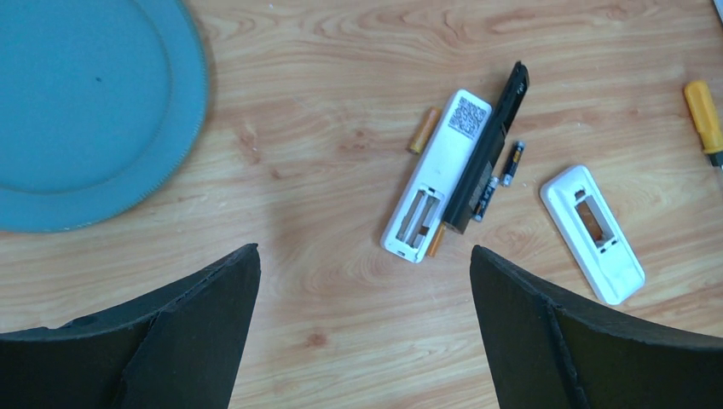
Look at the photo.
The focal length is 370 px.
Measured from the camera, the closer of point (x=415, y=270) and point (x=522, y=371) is point (x=522, y=371).
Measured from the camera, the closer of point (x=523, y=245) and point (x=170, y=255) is point (x=170, y=255).
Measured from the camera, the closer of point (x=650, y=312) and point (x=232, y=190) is point (x=232, y=190).
